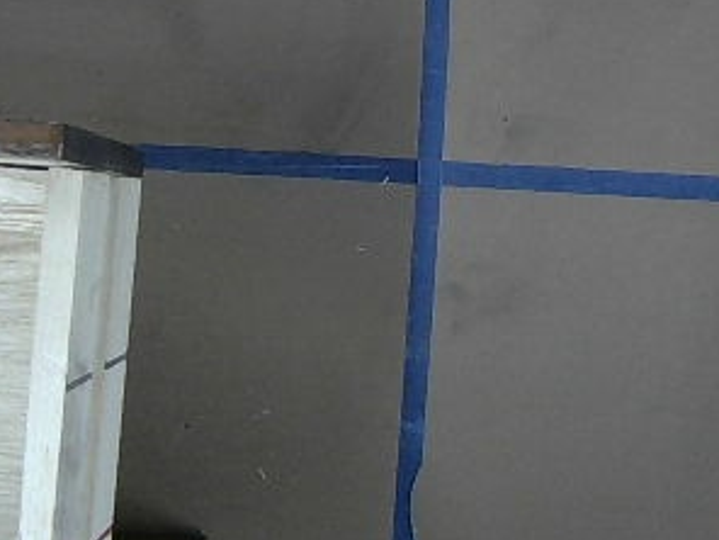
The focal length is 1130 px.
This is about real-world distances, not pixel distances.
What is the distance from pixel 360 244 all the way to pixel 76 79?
13.0cm

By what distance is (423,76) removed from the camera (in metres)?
0.441

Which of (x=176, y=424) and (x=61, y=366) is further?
(x=176, y=424)

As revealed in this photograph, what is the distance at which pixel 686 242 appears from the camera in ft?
1.457

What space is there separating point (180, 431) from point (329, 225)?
105mm

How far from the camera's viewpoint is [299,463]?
1.527 feet

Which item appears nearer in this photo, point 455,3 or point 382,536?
point 455,3

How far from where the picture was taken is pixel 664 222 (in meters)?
0.443

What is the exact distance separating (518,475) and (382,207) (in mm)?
122

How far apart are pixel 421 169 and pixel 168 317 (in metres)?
0.118

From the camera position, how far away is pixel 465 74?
44.0 cm

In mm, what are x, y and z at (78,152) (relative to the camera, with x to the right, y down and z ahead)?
(-70, -30, 283)

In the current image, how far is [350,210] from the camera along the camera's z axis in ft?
1.477

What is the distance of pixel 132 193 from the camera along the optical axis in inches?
13.38

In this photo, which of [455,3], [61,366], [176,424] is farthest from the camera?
[176,424]

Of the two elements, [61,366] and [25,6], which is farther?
[25,6]

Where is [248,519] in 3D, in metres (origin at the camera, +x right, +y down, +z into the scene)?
(-0.045, 0.102, 0.470)

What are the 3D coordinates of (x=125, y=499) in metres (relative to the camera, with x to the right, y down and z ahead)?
(-0.096, 0.094, 0.472)

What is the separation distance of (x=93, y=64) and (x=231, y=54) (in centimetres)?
5.5

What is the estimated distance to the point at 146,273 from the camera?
459mm

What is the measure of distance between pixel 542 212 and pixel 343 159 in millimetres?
82

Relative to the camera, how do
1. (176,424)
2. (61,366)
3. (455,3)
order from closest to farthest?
(61,366)
(455,3)
(176,424)

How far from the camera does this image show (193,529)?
1.548 ft
